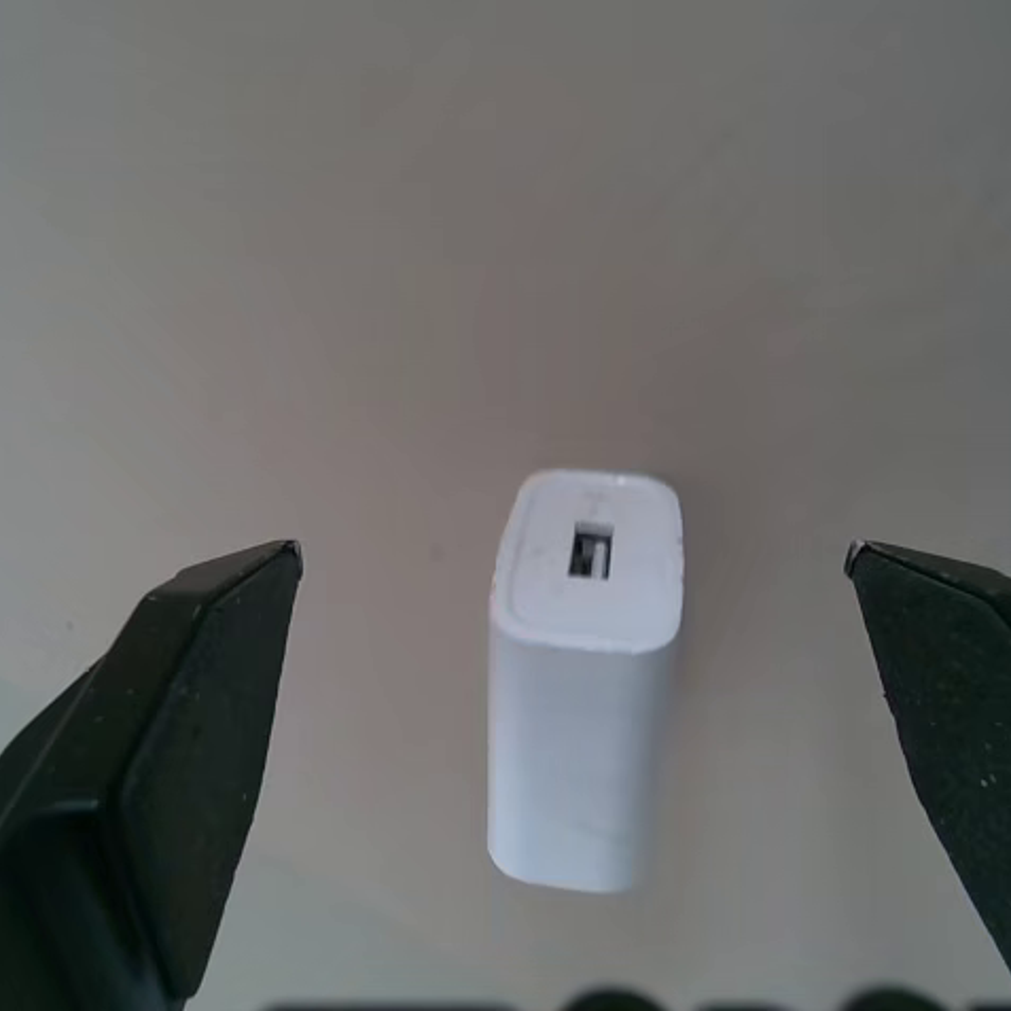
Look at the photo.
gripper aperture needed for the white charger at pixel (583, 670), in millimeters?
23 mm.

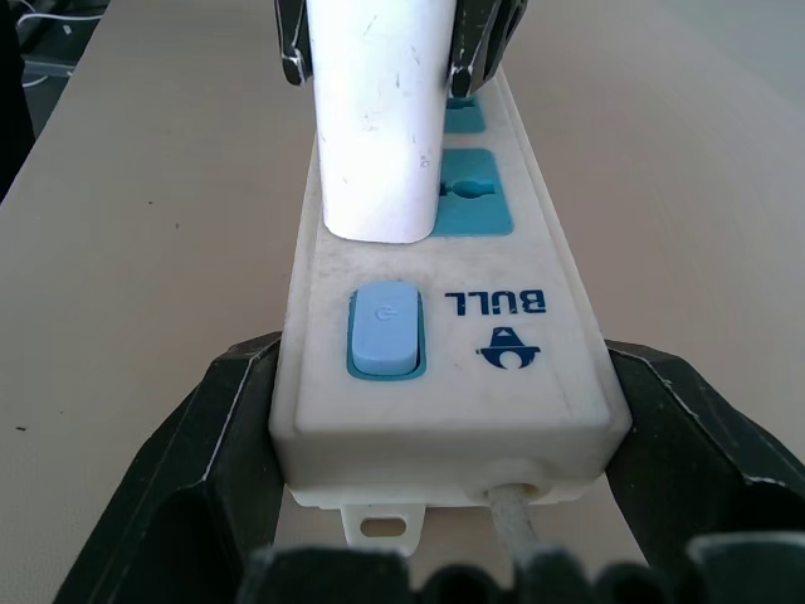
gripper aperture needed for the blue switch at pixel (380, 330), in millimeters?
12 mm.

